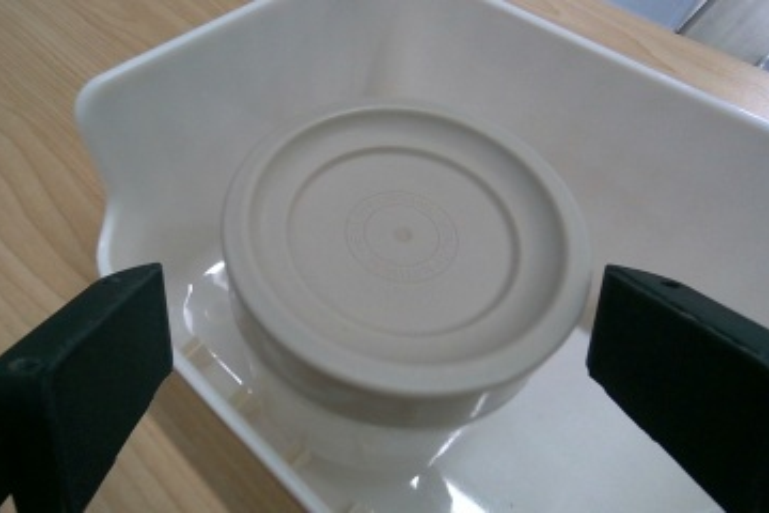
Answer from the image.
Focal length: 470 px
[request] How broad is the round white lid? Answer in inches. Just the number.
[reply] 2.8
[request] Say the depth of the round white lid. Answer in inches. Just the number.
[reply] 4.1
